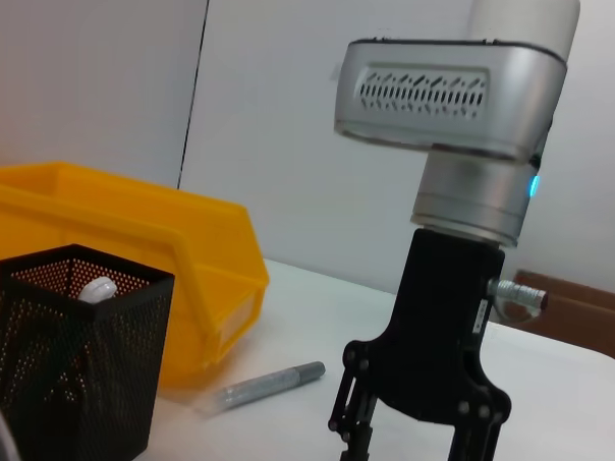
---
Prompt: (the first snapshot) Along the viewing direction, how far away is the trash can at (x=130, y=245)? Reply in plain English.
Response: In camera coordinates, the trash can at (x=130, y=245) has a depth of 419mm.

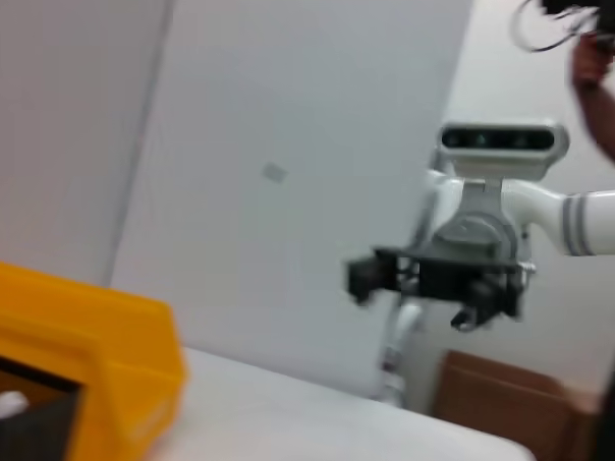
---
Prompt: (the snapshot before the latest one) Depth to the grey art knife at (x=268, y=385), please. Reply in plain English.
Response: From where the picture was taken, the grey art knife at (x=268, y=385) is about 466mm away.

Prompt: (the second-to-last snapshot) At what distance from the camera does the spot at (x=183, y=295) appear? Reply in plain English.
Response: In camera coordinates, the spot at (x=183, y=295) has a depth of 415mm.

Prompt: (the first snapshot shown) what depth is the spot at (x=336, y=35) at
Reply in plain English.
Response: The camera depth at the spot at (x=336, y=35) is 793mm.

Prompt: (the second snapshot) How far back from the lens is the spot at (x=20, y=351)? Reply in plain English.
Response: The distance from the camera to the spot at (x=20, y=351) is 432mm.

